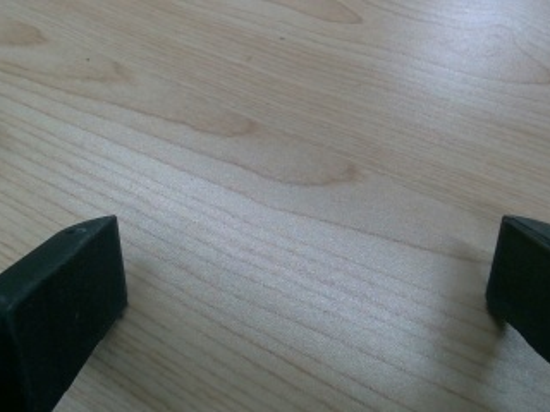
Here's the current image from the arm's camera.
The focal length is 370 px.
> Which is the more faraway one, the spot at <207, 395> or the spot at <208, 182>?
The spot at <208, 182>.
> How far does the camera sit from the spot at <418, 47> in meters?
0.127 meters.
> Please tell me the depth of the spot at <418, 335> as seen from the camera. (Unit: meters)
0.091 meters.
